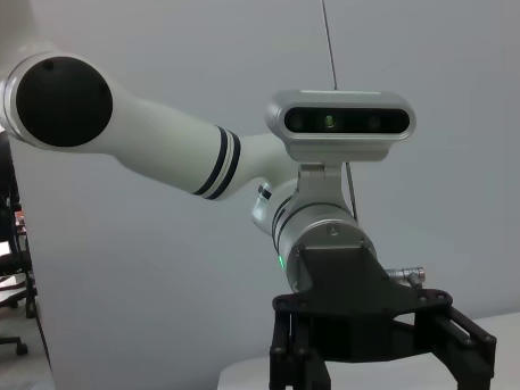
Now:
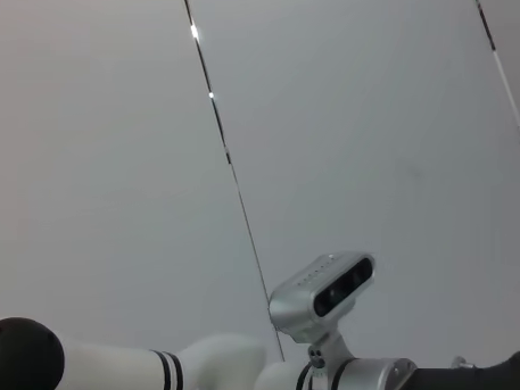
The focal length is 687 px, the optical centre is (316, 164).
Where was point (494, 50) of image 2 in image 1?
out of view
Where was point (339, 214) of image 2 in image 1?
[419, 3]
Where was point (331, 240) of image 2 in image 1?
[407, 30]
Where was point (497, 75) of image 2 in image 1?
out of view
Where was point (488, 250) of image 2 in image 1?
out of view
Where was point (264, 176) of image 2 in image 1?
out of view
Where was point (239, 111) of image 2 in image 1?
out of view
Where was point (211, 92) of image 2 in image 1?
out of view
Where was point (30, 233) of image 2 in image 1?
out of view
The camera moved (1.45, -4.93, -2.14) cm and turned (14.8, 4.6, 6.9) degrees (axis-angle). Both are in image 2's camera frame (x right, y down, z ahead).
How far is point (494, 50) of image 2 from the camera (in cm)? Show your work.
In image 1: out of view, so can't triangulate
Estimated depth ≈ 99.1 cm
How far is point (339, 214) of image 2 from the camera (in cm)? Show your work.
In image 1: (419, 3)
Lens distortion: small
Corrected for the turn = (419, 3) rotated by (-14.8, -4.6, -6.9) degrees = (352, 176)
Disparity in y = 176 − 214 = -38 px
Pixels from centre = 176 − 164 = 12 px
Depth = (focal length × move down − pixels from centre × move ahead) ÷ disparity = (687 × (-4.93) − 12 × (-2.14)) ÷ (-38) = (-3386.91 − (-25.68)) ÷ (-38) = -3361.23 ÷ (-38) = 88.5 cm
